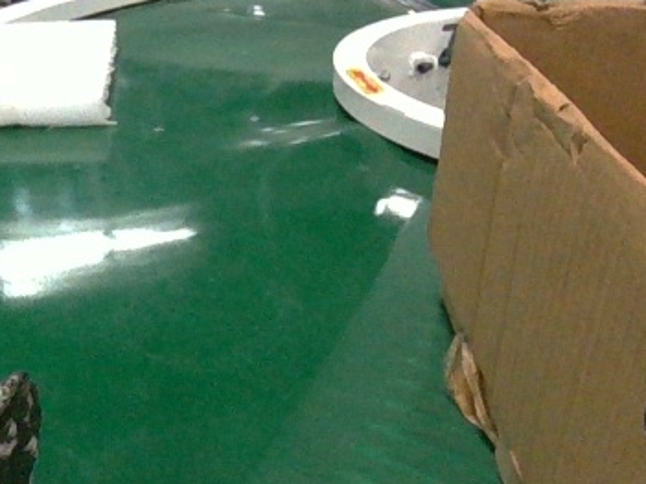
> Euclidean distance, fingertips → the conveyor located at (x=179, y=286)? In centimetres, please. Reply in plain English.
The conveyor located at (x=179, y=286) lies roughly 44 cm from the fingertips.
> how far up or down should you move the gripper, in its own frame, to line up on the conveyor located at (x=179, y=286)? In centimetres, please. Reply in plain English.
In the gripper's own frame, the vertical correction needed to align with the conveyor located at (x=179, y=286) is 24 cm down.
